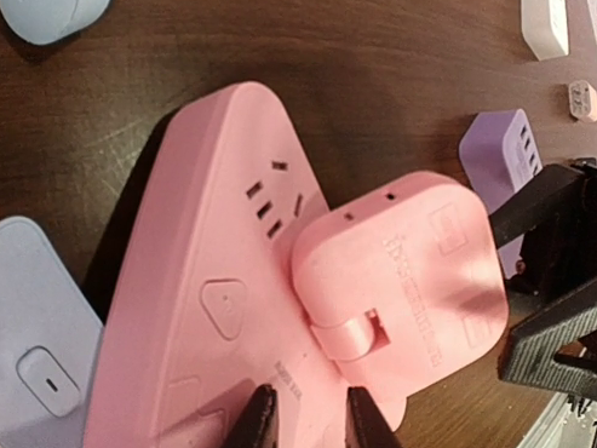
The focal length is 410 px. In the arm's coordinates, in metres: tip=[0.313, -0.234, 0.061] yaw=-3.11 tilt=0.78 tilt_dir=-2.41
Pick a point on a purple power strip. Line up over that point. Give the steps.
Purple power strip: at (497, 149)
Spot straight below the gripper: (280, 385)
Offset right in the picture: about 0.160 m
Offset up in the picture: about 0.085 m
Picture right, in the arm's axes = (cos(yaw), sin(yaw)) = (cos(-3.11), sin(-3.11)) = (-1.000, -0.032)
Picture up, in the arm's axes = (-sin(yaw), cos(yaw)) = (0.032, -1.000)
Move = offset right * picture right + offset up * picture up = 0.160 * (-1.000, -0.032) + 0.085 * (0.032, -1.000) = (-0.157, -0.090) m
Goal = tip + move = (0.313, -0.234) + (-0.157, -0.090) = (0.156, -0.324) m
Length of the move = sqrt((-0.157)^2 + (-0.090)^2) = 0.181 m
Lined up already (within 0.02 m)? 0.181 >= 0.02, so no
